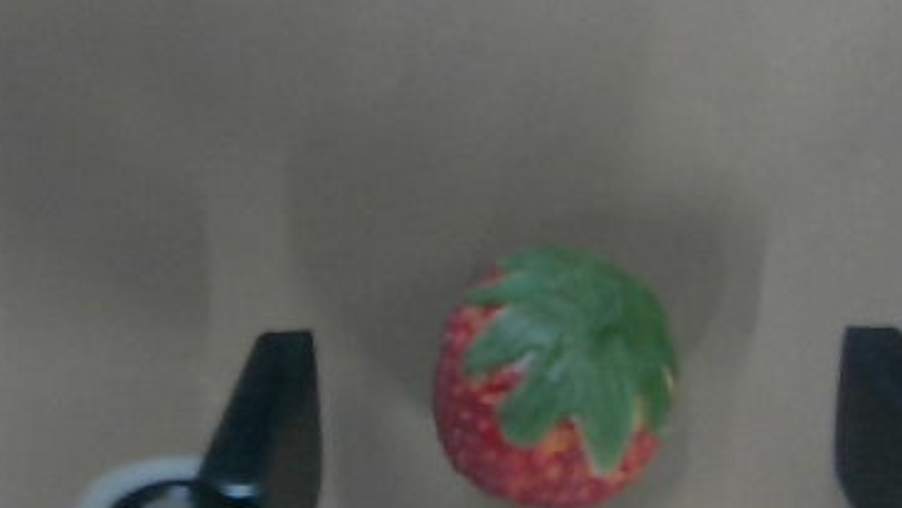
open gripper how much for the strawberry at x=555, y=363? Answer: Around 2.9 cm across.
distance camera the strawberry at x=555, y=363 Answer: That's 13.8 cm.
